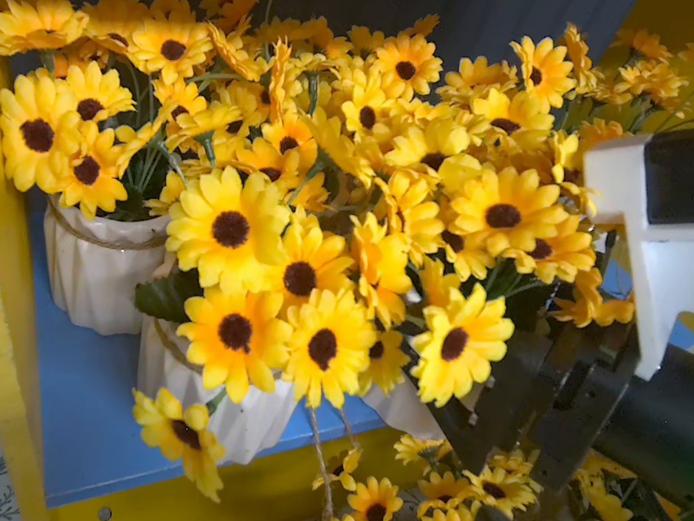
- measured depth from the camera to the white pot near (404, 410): 0.299 meters
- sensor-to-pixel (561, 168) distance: 0.220 meters
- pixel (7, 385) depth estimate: 0.148 meters
